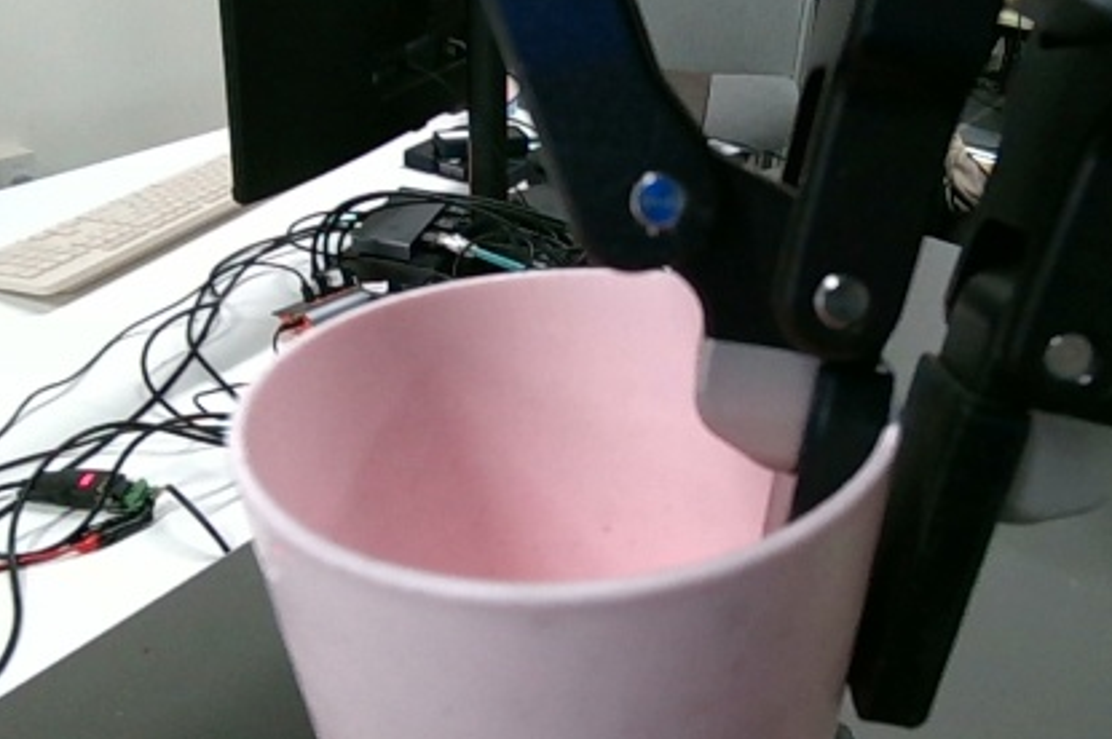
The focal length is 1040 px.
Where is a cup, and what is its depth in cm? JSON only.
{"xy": [566, 668], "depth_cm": 9.0}
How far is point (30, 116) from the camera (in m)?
2.179
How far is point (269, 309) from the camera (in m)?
1.017
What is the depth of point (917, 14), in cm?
9.4
